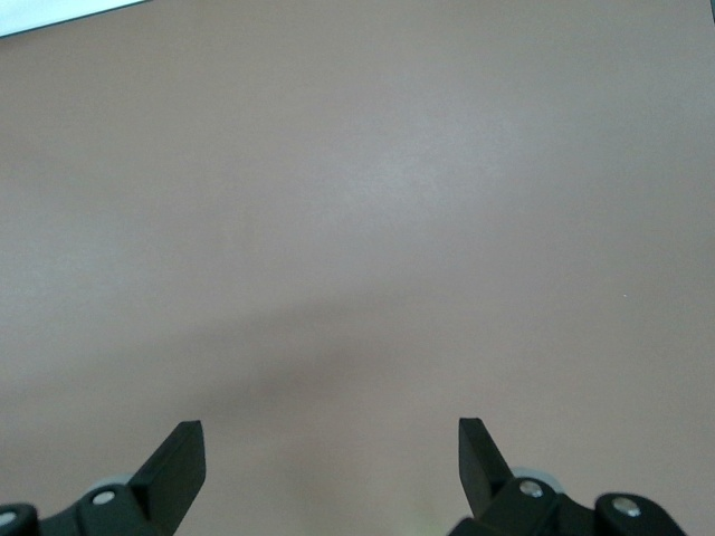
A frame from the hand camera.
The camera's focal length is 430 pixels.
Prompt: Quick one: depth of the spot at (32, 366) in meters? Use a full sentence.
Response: The estimated depth of the spot at (32, 366) from the camera is 0.668m.

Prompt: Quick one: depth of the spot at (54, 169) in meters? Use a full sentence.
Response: The estimated depth of the spot at (54, 169) from the camera is 0.642m.

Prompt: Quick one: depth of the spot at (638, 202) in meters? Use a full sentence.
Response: The estimated depth of the spot at (638, 202) from the camera is 0.636m.

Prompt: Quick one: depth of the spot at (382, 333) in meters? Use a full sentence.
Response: The estimated depth of the spot at (382, 333) from the camera is 0.659m.

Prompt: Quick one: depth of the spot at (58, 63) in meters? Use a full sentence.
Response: The estimated depth of the spot at (58, 63) from the camera is 0.629m.

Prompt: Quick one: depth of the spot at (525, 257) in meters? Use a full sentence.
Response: The estimated depth of the spot at (525, 257) from the camera is 0.646m.

